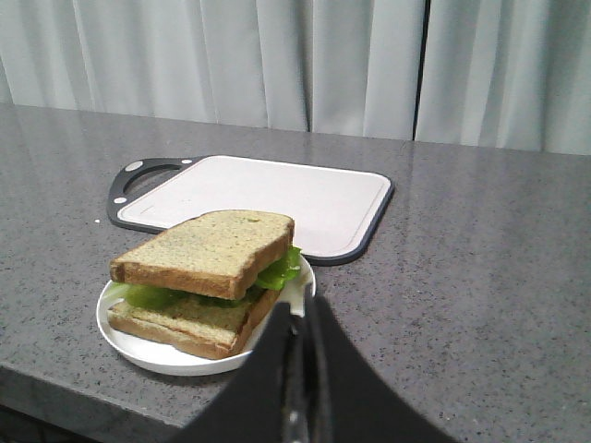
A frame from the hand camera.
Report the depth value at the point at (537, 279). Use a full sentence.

Looking through the camera, the point at (537, 279) is about 17.0in away.

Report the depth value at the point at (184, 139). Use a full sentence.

Looking through the camera, the point at (184, 139) is about 33.4in away.

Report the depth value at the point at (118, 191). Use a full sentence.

Looking through the camera, the point at (118, 191) is about 24.2in away.

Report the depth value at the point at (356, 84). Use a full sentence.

Looking through the camera, the point at (356, 84) is about 32.1in away.

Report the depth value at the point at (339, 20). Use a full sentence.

Looking through the camera, the point at (339, 20) is about 30.2in away.

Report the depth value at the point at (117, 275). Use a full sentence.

Looking through the camera, the point at (117, 275) is about 13.8in away.

